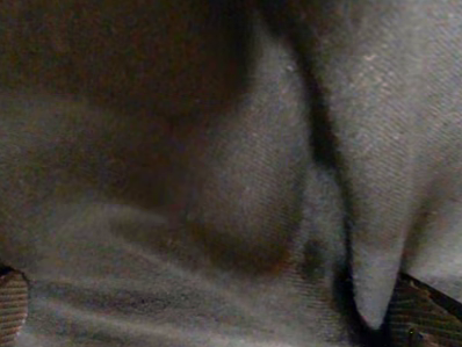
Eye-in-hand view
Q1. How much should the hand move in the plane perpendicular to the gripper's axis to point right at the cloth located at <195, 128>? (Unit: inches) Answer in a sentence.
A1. Centering the claw on the cloth located at <195, 128> means moving it 0.0 inches to the left and 1.7 inches up.

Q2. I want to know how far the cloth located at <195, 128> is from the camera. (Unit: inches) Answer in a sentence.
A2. Looking through the camera, the cloth located at <195, 128> is about 3.1 inches away.

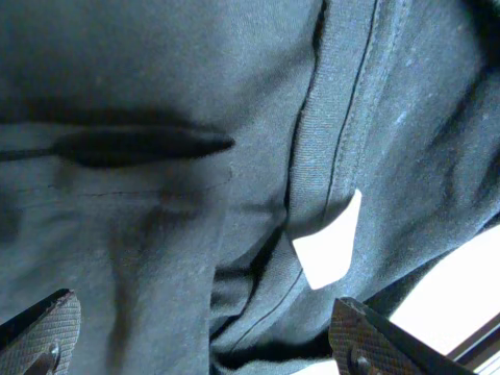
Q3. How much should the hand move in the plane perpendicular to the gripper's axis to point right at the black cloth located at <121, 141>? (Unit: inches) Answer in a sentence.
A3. Centering the claw on the black cloth located at <121, 141> means moving it 1.1 inches to the left and 1.4 inches up.

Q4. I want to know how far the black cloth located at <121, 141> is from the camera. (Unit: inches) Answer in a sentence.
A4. Looking through the camera, the black cloth located at <121, 141> is about 4.5 inches away.

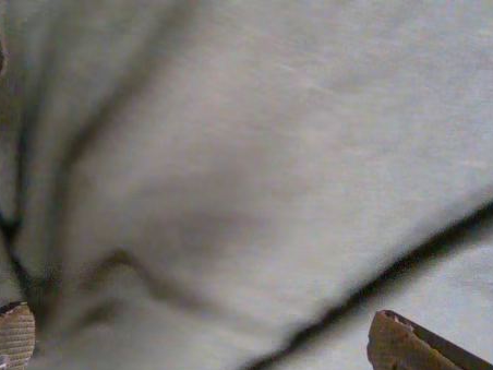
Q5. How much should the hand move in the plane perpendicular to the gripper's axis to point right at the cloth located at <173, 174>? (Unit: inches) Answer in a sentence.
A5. Centering the claw on the cloth located at <173, 174> means moving it 0.6 inches to the left and 0.1 inches up.

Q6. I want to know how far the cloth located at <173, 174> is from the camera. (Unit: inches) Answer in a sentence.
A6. Looking through the camera, the cloth located at <173, 174> is about 7.1 inches away.

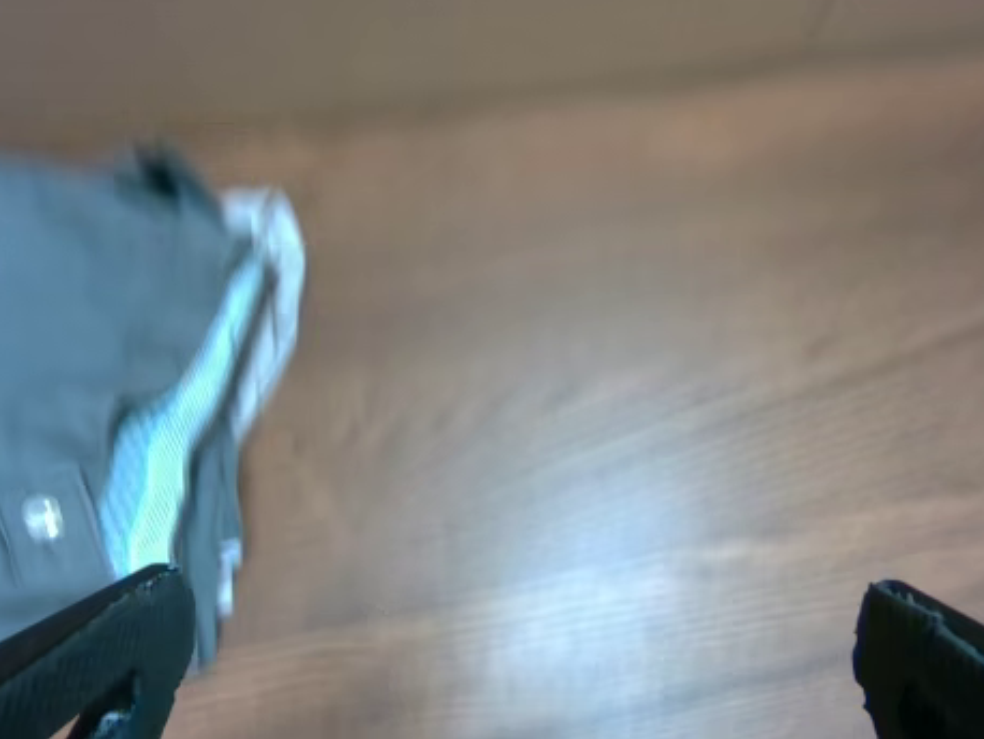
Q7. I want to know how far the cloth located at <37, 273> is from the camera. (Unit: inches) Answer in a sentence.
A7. Looking through the camera, the cloth located at <37, 273> is about 15.0 inches away.

